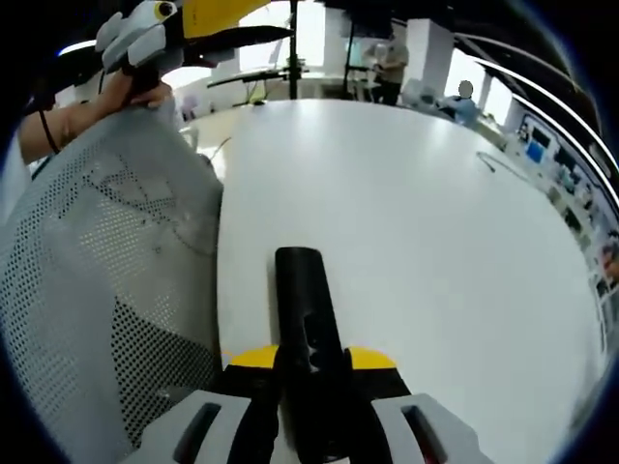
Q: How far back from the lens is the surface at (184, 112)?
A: About 2.900 m.
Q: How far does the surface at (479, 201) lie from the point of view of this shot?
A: About 0.248 m.
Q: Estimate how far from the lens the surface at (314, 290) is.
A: About 0.128 m.
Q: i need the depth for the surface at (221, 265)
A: About 0.162 m.
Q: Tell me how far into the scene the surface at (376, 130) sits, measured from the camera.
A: About 0.389 m.
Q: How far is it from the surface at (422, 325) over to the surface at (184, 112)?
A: About 4.800 m.
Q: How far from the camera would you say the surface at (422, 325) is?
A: About 0.134 m.
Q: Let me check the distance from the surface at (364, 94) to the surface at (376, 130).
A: About 1.910 m.
